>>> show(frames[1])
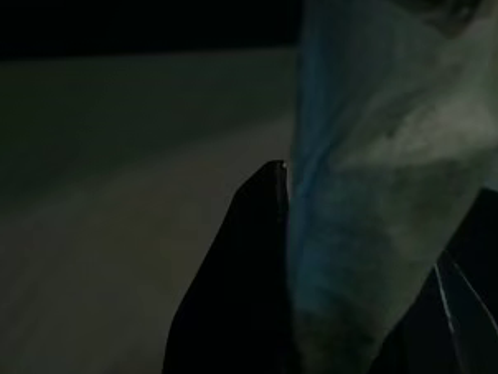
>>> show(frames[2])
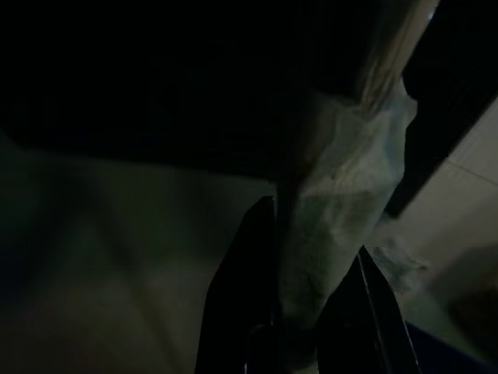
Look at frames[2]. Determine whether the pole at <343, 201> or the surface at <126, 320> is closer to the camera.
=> The pole at <343, 201>.
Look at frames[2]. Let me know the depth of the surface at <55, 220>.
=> Approximately 851 mm.
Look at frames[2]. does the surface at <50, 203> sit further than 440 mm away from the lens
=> Yes.
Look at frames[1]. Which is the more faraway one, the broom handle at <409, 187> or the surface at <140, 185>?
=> The surface at <140, 185>.
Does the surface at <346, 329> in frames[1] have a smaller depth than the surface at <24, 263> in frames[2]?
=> Yes.
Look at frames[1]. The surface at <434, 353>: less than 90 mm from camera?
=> Yes.
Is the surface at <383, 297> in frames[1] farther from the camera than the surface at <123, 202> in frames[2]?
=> No.
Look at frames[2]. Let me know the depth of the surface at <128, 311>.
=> Approximately 794 mm.
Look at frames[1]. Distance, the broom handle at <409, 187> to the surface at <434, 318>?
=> Approximately 22 mm.
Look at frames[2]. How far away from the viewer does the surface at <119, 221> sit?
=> Approximately 838 mm.
